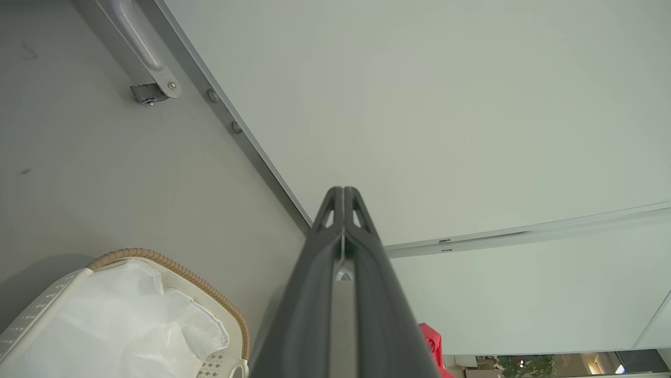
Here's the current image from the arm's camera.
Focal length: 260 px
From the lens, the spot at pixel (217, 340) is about 43.8 cm away.
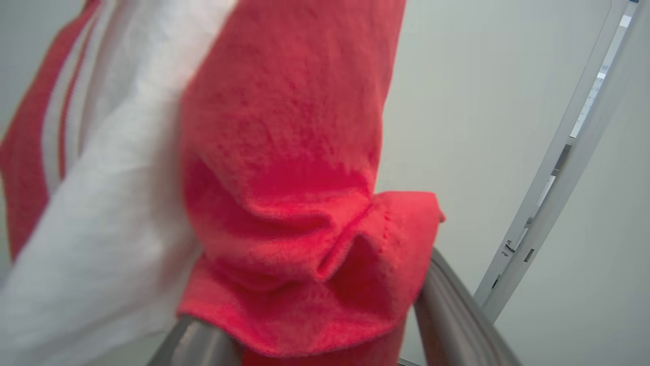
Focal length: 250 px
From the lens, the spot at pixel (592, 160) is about 50.1 cm away.
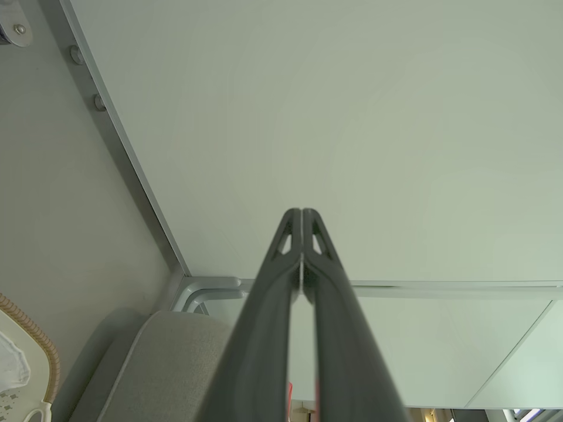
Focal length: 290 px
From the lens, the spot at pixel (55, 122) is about 54.8 cm away.
